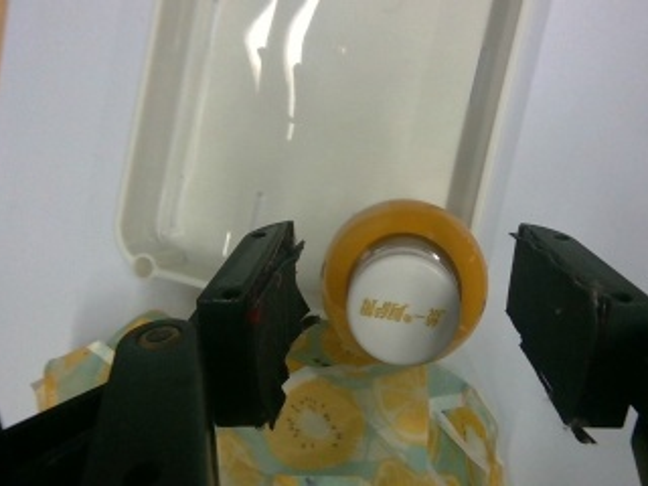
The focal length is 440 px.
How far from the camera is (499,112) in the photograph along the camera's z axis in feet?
0.82

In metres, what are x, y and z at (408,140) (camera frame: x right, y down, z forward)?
(0.052, -0.063, 0.269)

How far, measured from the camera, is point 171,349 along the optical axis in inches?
2.68

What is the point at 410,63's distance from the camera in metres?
0.27

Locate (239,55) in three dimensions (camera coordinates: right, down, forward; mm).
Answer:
(-52, -118, 283)

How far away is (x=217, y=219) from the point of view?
0.29 m

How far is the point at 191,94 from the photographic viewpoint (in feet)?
0.94

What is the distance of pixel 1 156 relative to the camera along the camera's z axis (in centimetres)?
32.2

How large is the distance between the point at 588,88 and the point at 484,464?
0.740ft

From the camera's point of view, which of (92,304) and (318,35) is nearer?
(318,35)

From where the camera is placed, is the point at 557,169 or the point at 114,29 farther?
the point at 114,29

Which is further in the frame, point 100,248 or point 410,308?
point 100,248

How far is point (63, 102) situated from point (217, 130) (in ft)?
0.36

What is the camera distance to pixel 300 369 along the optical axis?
0.20 m

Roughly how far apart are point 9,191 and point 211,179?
0.15m

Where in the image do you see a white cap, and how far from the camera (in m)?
(406, 298), 0.107 m

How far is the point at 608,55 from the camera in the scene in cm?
24.7

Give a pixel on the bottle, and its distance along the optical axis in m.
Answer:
(406, 258), 0.106 m

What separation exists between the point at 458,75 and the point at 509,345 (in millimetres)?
171
